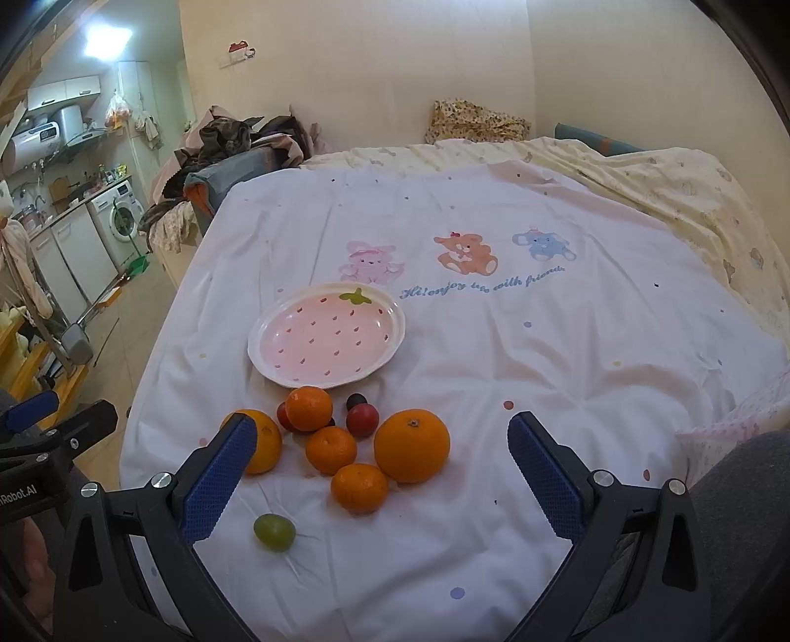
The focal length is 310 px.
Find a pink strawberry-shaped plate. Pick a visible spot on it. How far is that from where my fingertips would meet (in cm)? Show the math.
Where the fingertips would meet: at (385, 412), depth ≈ 12.9 cm
Pink strawberry-shaped plate: at (262, 366), depth ≈ 32.9 cm
Ahead = object depth - fingertip depth = 32.9 - 12.9 = 20.0 cm
Right of the fingertips ≈ -13.9 cm
Down from the fingertips ≈ 0.7 cm
Total distance = √(ahead² + right² + down²) = √(20.0² + (-13.9)² + 0.7²) = 24.4 cm
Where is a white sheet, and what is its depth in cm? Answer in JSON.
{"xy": [543, 346], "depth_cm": 32.6}
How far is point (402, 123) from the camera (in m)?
1.466
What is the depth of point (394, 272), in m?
0.486
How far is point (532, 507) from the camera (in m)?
0.193
